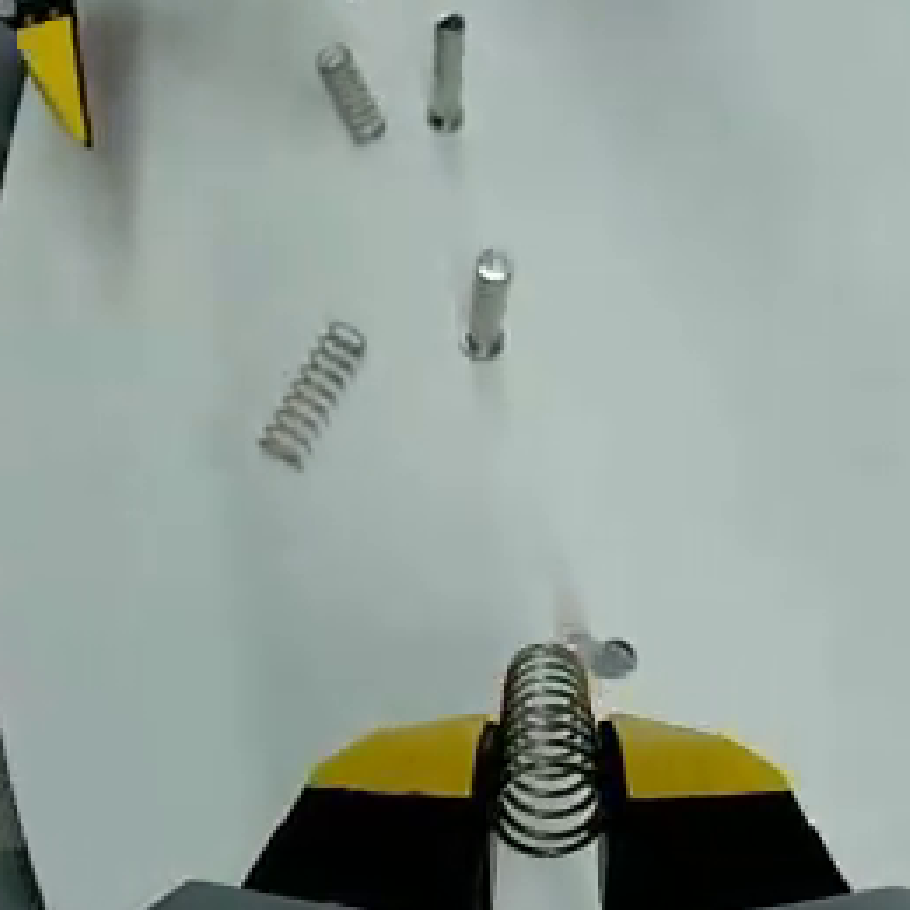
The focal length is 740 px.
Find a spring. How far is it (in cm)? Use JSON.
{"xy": [295, 428], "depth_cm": 24.9}
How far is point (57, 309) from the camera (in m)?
0.256
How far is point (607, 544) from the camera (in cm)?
24.8
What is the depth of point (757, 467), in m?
0.263
